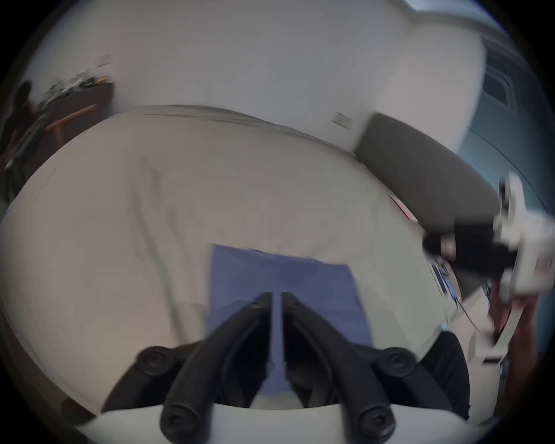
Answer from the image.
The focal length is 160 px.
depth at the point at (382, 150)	1.066 meters
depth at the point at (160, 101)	0.804 meters
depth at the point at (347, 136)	1.313 meters
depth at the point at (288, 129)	1.140 meters
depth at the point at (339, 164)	0.881 meters
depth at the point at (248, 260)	0.239 meters
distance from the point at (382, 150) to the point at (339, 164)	0.577 meters
